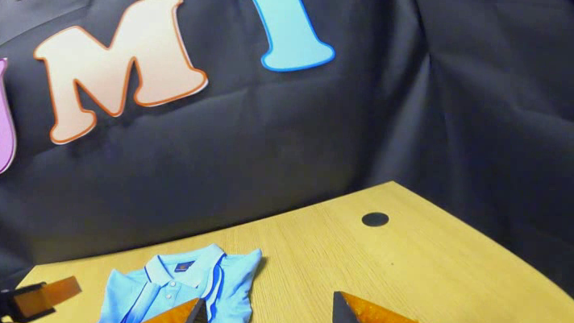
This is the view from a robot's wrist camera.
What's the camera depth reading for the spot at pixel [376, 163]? It's roughly 26.2in from the lens.
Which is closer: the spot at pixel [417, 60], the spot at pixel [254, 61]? The spot at pixel [254, 61] is the nearer one.
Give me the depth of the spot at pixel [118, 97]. 16.6in.
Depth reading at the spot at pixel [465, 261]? The depth is 11.6in.
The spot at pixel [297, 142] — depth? 22.1in or so.
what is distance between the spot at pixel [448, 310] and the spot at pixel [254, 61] Approximately 23.1in.
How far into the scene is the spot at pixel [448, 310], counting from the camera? Looks like 8.8in.
